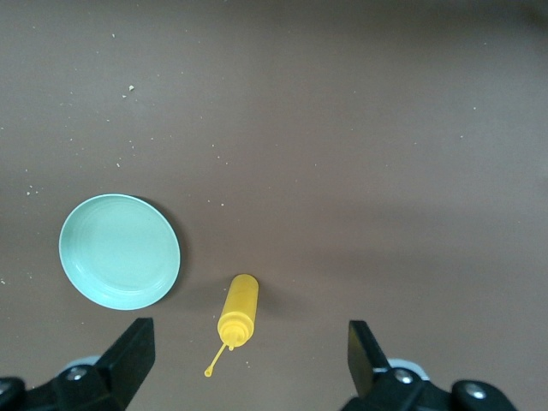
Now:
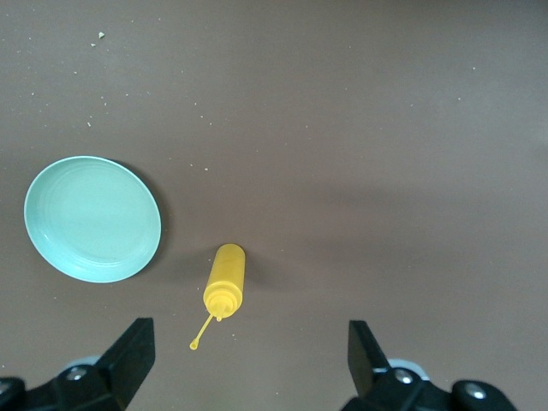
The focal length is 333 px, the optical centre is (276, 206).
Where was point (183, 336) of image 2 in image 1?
[199, 363]
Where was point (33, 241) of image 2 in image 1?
[66, 270]
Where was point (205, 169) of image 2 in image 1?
[222, 204]
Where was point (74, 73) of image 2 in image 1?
[107, 121]
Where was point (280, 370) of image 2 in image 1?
[293, 399]
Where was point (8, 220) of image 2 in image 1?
[45, 251]
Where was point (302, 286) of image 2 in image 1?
[314, 316]
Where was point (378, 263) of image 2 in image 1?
[387, 294]
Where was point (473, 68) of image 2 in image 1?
[474, 107]
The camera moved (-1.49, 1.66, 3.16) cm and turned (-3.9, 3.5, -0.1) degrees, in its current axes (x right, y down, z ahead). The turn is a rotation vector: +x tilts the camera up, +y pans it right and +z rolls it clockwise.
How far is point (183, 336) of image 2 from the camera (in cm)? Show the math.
Same point in image 1: (199, 363)
Lens distortion: small
Corrected for the turn = (199, 363) rotated by (3.9, -3.5, 0.1) degrees = (180, 338)
Disparity in x = 180 − 183 = -3 px, too small to triangulate
Depth by eye ≈ 57.6 cm
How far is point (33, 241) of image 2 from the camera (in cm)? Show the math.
Same point in image 1: (66, 270)
Lens distortion: small
Corrected for the turn = (66, 270) rotated by (3.9, -3.5, 0.1) degrees = (39, 249)
Disparity in y = 249 − 241 = 8 px, too small to triangulate
Depth by eye ≈ 49.0 cm
